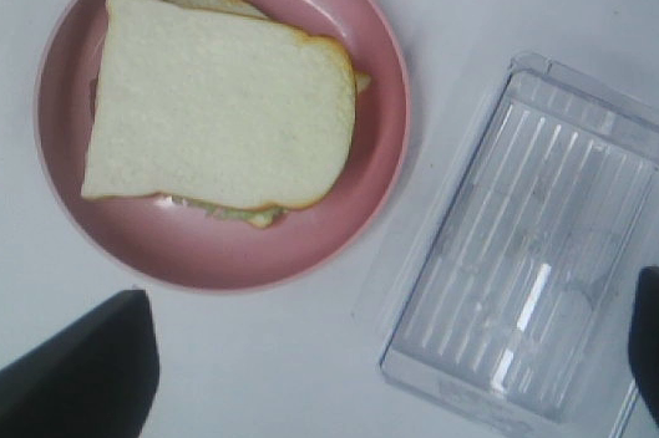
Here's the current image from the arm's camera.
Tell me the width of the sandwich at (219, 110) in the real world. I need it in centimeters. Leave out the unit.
13.4

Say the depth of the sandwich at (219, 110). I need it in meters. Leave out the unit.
0.328

